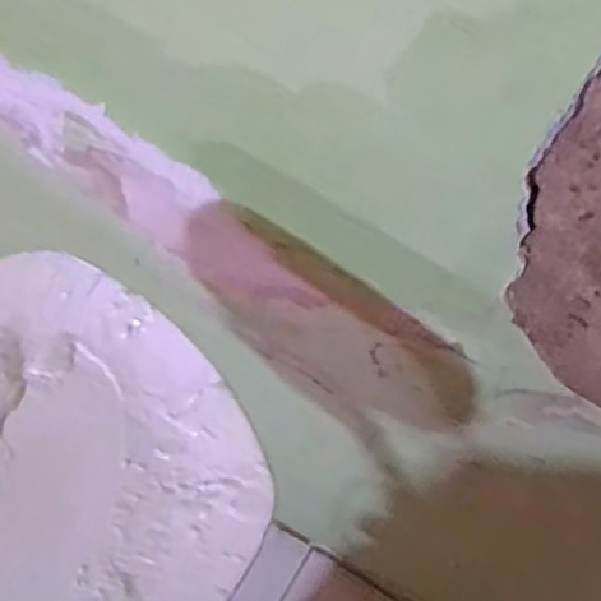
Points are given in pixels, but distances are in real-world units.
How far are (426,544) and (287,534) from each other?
244mm

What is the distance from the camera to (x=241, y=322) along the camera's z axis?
0.793 m

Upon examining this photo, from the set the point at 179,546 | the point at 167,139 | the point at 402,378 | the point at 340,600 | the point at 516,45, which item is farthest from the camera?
the point at 340,600

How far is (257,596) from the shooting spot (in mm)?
1459

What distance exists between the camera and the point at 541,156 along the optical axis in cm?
42.2

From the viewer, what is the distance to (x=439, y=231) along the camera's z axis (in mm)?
526

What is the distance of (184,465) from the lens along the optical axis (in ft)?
1.427

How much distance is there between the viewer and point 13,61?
660 millimetres

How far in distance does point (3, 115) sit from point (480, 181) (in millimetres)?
434

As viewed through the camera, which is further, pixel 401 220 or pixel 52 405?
pixel 401 220

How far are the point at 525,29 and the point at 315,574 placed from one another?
125.6 cm

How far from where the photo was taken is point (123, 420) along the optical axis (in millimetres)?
447

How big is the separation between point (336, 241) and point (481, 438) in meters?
0.254

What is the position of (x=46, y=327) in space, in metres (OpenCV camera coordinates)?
(-0.142, 0.015, 0.469)

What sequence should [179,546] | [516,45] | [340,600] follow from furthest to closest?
[340,600]
[179,546]
[516,45]

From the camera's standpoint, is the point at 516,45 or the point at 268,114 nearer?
the point at 516,45

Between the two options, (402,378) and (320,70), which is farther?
(402,378)

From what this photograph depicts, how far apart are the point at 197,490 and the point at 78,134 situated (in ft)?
1.195

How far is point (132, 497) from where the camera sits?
429 mm

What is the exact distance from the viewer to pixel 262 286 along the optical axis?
707 millimetres

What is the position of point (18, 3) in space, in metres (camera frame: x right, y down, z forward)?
(-0.206, -0.218, 0.611)

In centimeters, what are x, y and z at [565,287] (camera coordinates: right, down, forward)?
(15.8, -0.8, 50.5)

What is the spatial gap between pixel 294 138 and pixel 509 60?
7.05 inches
